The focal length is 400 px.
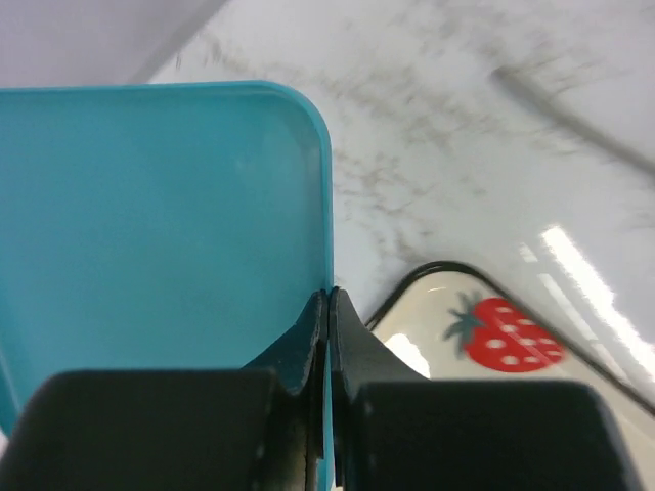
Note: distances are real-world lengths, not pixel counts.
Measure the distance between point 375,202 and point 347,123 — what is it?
0.07 metres

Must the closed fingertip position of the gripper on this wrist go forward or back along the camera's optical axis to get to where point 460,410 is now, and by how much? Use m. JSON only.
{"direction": "back", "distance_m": 0.117}

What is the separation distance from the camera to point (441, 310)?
320mm

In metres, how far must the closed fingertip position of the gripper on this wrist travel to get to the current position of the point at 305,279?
0.01

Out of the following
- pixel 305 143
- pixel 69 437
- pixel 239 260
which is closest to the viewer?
pixel 69 437

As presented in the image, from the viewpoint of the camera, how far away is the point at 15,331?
0.18 m

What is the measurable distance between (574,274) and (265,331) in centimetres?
24.9

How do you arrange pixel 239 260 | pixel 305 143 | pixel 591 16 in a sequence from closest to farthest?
pixel 305 143 → pixel 239 260 → pixel 591 16

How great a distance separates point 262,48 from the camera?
350mm

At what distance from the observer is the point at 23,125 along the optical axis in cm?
15.4

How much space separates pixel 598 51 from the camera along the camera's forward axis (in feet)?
0.94

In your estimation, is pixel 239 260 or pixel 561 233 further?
pixel 561 233

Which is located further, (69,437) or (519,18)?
(519,18)

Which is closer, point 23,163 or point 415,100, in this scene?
point 23,163

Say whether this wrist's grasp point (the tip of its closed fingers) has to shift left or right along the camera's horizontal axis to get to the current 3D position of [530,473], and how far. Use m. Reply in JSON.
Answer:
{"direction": "right", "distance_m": 0.016}

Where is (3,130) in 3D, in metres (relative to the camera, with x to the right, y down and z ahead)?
(-0.129, -0.046, 0.156)

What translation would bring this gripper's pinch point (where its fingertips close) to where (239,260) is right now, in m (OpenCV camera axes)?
(-0.034, -0.013, 0.005)

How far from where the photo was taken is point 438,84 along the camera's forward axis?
315 mm

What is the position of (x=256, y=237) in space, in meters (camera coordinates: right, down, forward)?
(-0.029, -0.003, 0.151)

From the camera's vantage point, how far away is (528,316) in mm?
294

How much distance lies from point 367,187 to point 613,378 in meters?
0.23

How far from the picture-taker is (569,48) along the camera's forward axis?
11.46 inches

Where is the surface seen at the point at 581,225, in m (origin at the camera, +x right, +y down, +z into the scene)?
(0.184, -0.016, 0.295)

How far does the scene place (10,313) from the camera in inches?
7.03

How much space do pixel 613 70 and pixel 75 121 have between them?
13.28 inches

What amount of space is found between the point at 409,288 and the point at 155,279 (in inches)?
8.08

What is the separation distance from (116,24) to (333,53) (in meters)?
0.18
